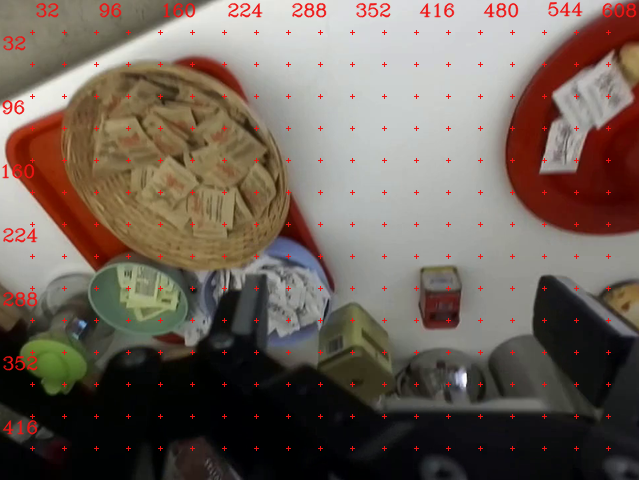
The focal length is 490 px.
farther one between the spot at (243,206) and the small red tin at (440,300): the small red tin at (440,300)
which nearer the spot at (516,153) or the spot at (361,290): the spot at (516,153)
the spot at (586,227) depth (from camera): 56.8 centimeters
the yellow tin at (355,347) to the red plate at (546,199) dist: 27.5 centimeters
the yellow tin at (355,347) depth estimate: 59.3 centimeters
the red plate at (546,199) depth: 54.8 centimeters
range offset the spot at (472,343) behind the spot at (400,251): 9.3 centimeters
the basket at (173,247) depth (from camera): 53.8 centimeters
